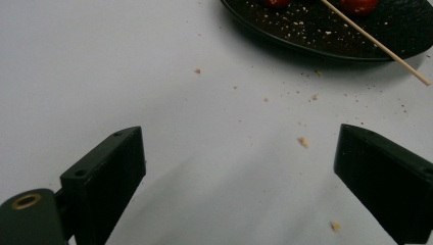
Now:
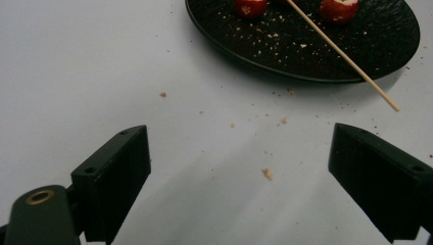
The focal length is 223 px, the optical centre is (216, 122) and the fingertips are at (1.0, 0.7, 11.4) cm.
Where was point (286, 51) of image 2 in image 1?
[313, 36]
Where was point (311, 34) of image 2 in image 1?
[333, 23]
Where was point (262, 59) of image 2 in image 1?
[292, 40]
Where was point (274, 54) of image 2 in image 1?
[302, 37]
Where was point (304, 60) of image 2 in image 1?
[331, 44]
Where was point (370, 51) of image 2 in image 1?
[392, 38]
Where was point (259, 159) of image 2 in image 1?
[295, 130]
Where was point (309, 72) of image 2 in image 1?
[339, 52]
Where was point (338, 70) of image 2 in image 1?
[365, 52]
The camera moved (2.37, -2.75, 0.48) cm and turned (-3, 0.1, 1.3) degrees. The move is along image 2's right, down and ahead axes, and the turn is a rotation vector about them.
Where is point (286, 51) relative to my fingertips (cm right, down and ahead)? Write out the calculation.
Same point in image 1: (313, 36)
Lens distortion: small
With the camera's turn undone = (313, 36) rotated by (3, -0.1, -1.3) degrees = (313, 20)
Parallax in y = 20 - 51 = -31 px
Pixels from centre = 20 - 122 = -102 px
Depth = (focal length × move down - pixels from centre × move ahead) / parallax = (223 × (-2.75) - (-102) × 0.48) / (-31) = (-613.25 - (-48.96)) / (-31) = -564.29 / (-31) = 18.2 cm
Right of the camera = (x - centre x) × depth / focal length = (286 - 216) × 18.2 / 223 = 5.7 cm
Down from the camera = (y - centre y) × depth / focal length = (51 - 122) × 18.2 / 223 = -5.8 cm
Offset = (right, down, depth) - fingertips = (5.7, -5.8, 18.2) - (1.0, 0.7, 11.4) = (4.7, -6.5, 6.8) cm
Between the fingers? no
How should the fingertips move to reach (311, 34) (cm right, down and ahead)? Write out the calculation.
Same point in image 1: (333, 23)
Lens distortion: small
With the camera's turn undone = (333, 23) rotated by (3, -0.1, -1.3) degrees = (333, 6)
Parallax in y = 6 - 34 = -28 px
Pixels from centre = 6 - 122 = -116 px
Depth = (focal length × move down - pixels from centre × move ahead) / parallax = (223 × (-2.75) - (-116) × 0.48) / (-28) = (-613.25 - (-55.68)) / (-28) = -557.57 / (-28) = 19.9 cm
Right of the camera = (x - centre x) × depth / focal length = (311 - 216) × 19.9 / 223 = 8.5 cm
Down from the camera = (y - centre y) × depth / focal length = (34 - 122) × 19.9 / 223 = -7.9 cm
Offset = (right, down, depth) - fingertips = (8.5, -7.9, 19.9) - (1.0, 0.7, 11.4) = (7.5, -8.6, 8.5) cm
Between the fingers? no
